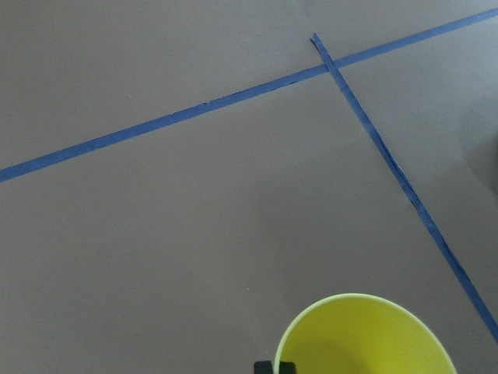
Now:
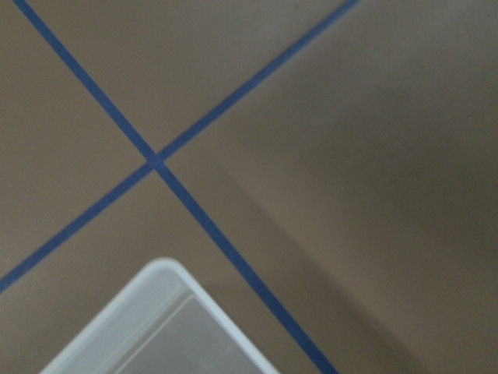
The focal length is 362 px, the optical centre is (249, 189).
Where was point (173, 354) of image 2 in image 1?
out of view
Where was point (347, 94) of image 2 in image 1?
[136, 212]
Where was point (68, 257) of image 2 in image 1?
out of view
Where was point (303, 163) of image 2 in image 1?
[41, 281]
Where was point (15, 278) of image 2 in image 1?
out of view
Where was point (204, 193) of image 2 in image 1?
out of view
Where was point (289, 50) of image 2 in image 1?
[96, 138]
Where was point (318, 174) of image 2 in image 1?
[52, 302]
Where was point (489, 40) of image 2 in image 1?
[322, 198]
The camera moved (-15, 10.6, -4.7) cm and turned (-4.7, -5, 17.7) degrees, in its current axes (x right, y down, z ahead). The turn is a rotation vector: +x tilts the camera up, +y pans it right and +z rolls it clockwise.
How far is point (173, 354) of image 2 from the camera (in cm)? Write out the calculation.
In image 1: out of view, so can't triangulate
Depth ≈ 28.0 cm
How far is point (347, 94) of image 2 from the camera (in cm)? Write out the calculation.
In image 1: (136, 212)
Lens distortion: small
Corrected for the turn = (136, 212) rotated by (4.7, 5, -17.7) degrees = (177, 210)
Shift in x = 177 - 347 = -170 px
Pixels from centre = 177 - 249 = -72 px
Depth = (focal length * move right - pixels from centre * move ahead) / shift = (362 * (-15) - (-72) * (-4.7)) / (-170) = (-5430 - 338.4) / (-170) = -5768.4 / (-170) = 33.9 cm
